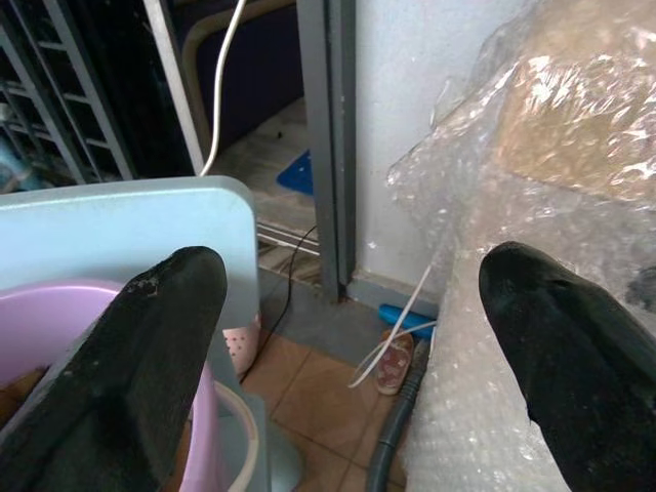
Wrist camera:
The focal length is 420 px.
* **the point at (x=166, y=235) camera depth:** 415 mm
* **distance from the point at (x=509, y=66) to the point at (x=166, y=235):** 357 mm
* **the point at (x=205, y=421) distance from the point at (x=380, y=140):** 667 mm
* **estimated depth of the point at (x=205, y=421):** 268 mm
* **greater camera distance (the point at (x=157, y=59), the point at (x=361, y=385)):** The point at (x=157, y=59)
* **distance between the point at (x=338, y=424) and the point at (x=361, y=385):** 97 mm
